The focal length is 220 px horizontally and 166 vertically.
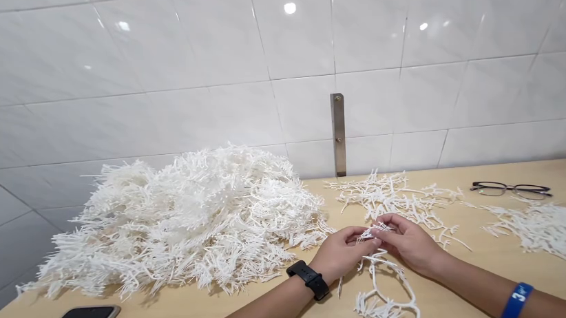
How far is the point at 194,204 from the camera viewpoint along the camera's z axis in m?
0.334

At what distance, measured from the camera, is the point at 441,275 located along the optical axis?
240 mm

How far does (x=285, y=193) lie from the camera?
42.6 cm

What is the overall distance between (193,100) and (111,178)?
297 millimetres

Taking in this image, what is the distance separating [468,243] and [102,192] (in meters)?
0.651

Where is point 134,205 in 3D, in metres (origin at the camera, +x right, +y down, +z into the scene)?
(-0.265, 0.115, 0.420)

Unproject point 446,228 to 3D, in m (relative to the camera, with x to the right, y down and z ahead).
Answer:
(0.312, 0.173, 0.359)

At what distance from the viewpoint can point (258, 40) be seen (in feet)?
1.725

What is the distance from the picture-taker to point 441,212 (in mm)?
407

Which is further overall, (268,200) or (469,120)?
(469,120)

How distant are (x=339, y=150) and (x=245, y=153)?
0.868ft

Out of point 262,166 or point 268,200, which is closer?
point 268,200

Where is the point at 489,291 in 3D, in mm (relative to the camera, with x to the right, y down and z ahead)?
(246, 207, 201)

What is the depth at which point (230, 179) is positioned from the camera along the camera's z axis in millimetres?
381

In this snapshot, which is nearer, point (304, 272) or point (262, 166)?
point (304, 272)

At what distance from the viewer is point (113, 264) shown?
12.16 inches

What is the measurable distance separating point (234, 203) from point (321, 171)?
0.350 meters

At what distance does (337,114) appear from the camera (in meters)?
0.566

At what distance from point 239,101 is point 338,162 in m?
0.337

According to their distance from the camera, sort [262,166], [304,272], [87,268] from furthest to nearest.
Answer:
[262,166], [87,268], [304,272]

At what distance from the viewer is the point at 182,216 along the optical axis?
13.07 inches

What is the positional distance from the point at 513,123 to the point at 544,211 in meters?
0.345

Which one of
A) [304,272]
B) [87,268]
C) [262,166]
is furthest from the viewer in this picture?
[262,166]
